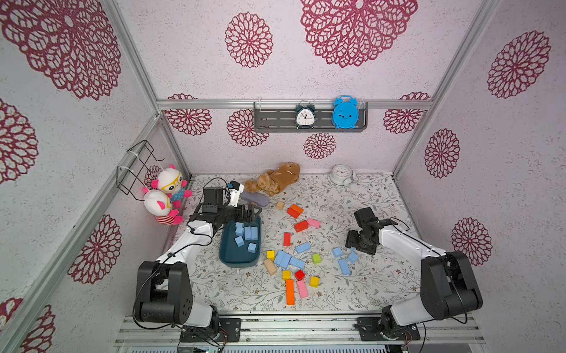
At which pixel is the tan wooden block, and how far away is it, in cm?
(269, 264), 88.9 cm
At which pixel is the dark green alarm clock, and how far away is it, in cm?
(308, 119), 91.8 cm
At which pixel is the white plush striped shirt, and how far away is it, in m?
(157, 203), 0.843 m
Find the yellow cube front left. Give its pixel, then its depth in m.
(286, 275), 0.857 m
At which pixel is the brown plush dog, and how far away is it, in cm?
(271, 182), 105.9 cm
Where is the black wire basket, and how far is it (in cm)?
(136, 162), 80.1 cm
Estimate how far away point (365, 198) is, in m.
1.135
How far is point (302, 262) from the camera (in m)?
0.909
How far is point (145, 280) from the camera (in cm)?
43.3
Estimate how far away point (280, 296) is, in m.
0.832
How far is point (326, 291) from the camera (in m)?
0.841
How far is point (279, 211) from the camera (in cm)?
108.1
